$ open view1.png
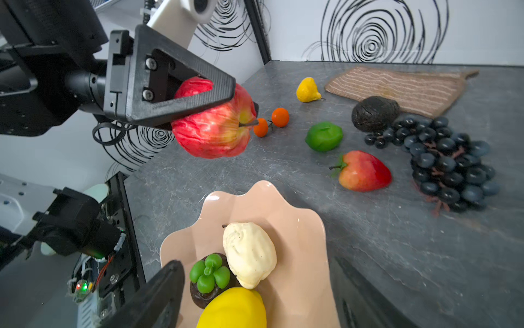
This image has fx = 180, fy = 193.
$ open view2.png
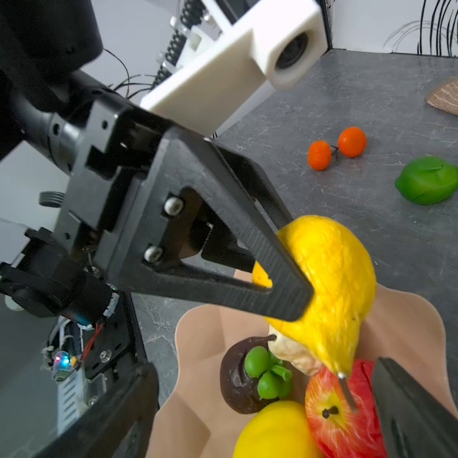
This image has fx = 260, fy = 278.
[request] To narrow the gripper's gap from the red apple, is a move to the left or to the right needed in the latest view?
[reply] right
